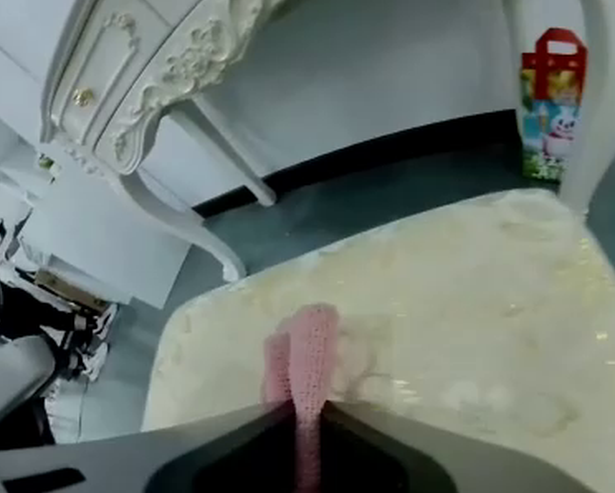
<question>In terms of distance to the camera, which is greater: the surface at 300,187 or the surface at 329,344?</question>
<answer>The surface at 300,187.</answer>
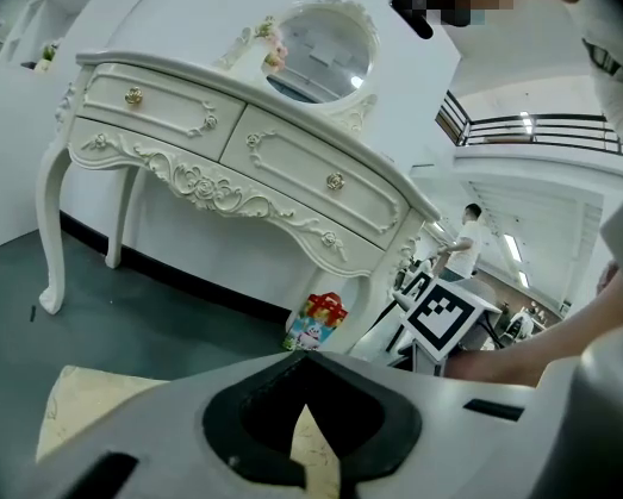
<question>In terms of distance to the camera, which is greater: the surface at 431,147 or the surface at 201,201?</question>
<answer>The surface at 431,147.</answer>
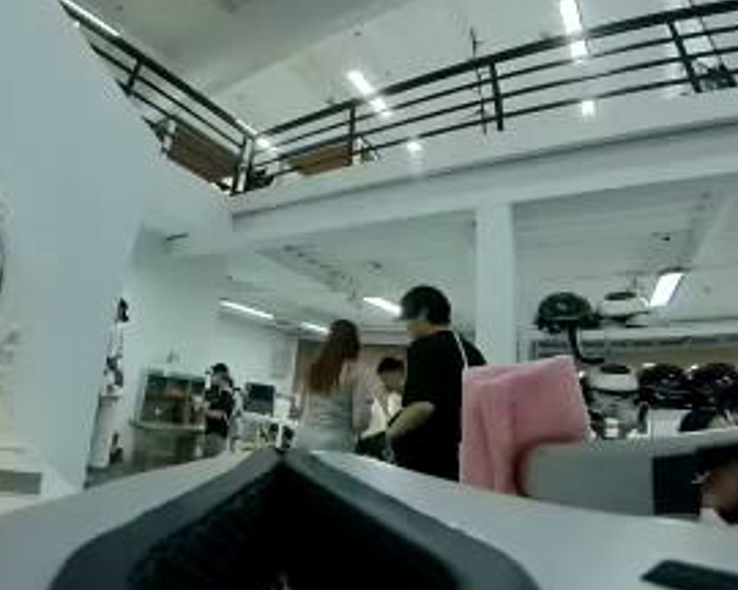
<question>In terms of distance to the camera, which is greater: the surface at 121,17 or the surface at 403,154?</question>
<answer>The surface at 121,17.</answer>
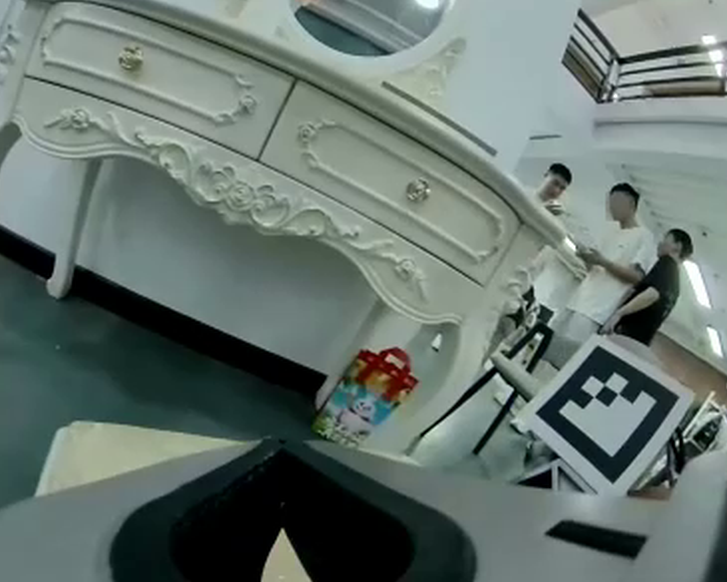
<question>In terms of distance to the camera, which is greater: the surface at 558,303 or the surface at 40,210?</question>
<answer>The surface at 558,303.</answer>
